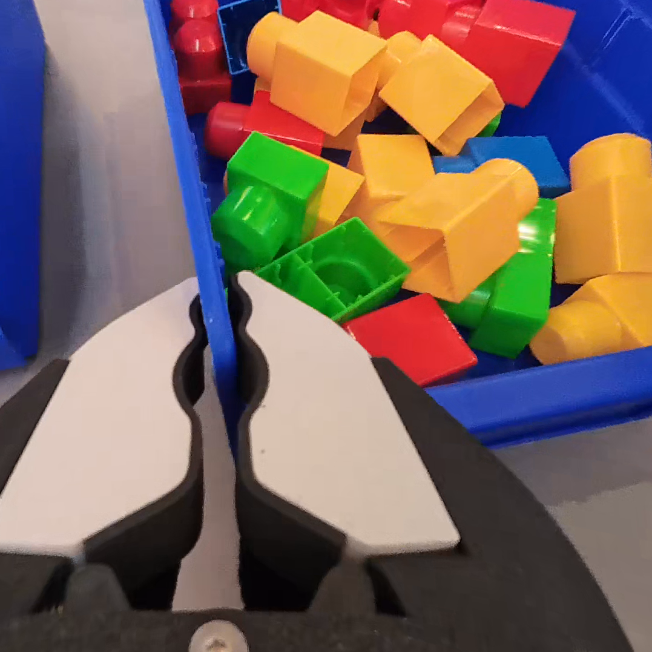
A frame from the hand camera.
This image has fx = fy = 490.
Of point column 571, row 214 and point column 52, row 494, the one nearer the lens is point column 52, row 494.
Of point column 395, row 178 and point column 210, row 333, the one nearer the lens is point column 210, row 333.
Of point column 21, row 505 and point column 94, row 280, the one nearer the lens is point column 21, row 505.
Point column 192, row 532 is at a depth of 7.4 cm.
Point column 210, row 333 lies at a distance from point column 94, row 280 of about 16.1 cm.
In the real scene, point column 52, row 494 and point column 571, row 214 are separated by 22.7 cm, point to point.
